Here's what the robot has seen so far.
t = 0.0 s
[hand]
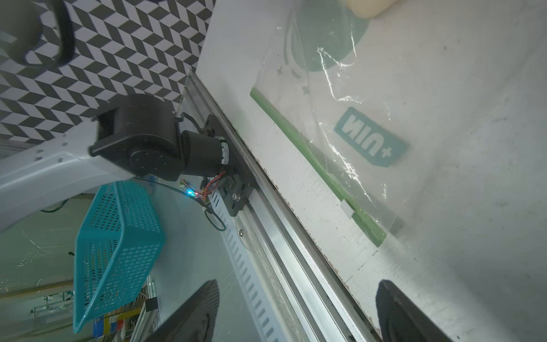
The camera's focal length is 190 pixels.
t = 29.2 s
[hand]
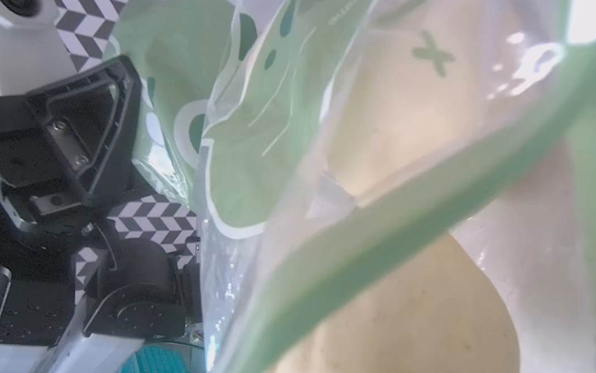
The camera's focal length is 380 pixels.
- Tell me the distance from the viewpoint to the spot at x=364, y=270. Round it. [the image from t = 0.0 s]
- About 0.16 meters from the camera.
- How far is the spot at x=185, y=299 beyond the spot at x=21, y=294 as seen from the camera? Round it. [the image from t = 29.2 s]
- The gap is 0.05 meters.
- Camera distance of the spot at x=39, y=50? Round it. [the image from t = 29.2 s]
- About 0.25 meters from the camera.
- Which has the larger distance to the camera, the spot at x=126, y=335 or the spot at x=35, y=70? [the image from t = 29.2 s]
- My answer is the spot at x=126, y=335.
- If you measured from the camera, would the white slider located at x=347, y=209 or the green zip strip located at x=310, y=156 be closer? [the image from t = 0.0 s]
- Looks like the white slider.
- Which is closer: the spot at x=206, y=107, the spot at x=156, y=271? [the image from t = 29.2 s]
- The spot at x=206, y=107, by the look of it.
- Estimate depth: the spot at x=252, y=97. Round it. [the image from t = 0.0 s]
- I'd estimate 0.28 meters.
